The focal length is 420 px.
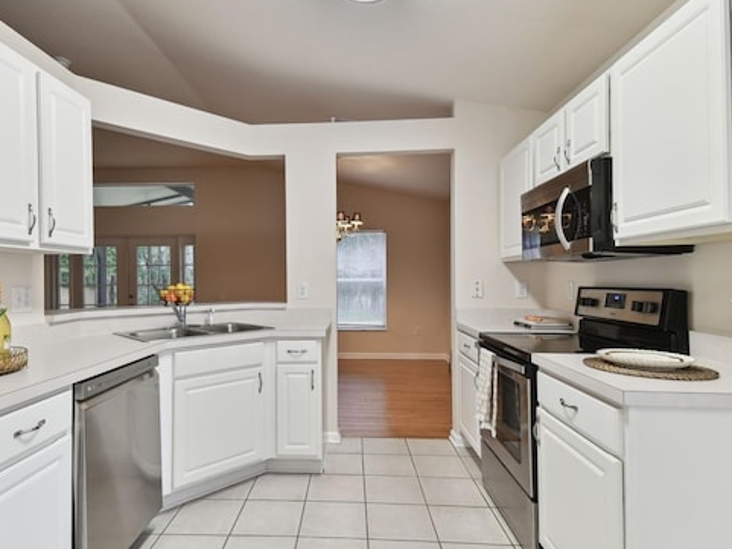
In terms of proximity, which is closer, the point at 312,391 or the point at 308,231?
the point at 312,391

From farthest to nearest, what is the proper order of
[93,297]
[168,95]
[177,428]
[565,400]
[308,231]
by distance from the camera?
[93,297], [168,95], [308,231], [177,428], [565,400]

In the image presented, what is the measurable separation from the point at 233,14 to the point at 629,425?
2.66m

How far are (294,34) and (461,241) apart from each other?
1788 mm

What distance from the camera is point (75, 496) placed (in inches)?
54.6

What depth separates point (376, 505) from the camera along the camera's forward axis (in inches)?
91.4

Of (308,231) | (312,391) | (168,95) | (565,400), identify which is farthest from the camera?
(168,95)

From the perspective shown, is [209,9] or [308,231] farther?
[308,231]

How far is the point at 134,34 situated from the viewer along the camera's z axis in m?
2.69

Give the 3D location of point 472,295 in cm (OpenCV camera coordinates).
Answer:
(77, 16, 323)

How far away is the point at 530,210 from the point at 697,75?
124 centimetres

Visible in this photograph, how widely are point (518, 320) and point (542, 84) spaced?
5.06ft

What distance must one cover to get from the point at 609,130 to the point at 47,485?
2.47 m

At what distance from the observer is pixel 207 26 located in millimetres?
2540

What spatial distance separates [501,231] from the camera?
3216mm

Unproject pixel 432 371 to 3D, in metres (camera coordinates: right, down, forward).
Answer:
(0.89, 1.34, 5.91)

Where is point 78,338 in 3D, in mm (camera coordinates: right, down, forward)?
(-1564, 347, 2153)

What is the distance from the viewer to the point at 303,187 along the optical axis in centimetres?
322

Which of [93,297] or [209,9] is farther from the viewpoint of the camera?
[93,297]

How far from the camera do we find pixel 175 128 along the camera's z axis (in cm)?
273

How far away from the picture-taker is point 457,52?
2.59m

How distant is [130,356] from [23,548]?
74cm

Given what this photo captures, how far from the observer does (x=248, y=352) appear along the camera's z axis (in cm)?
247
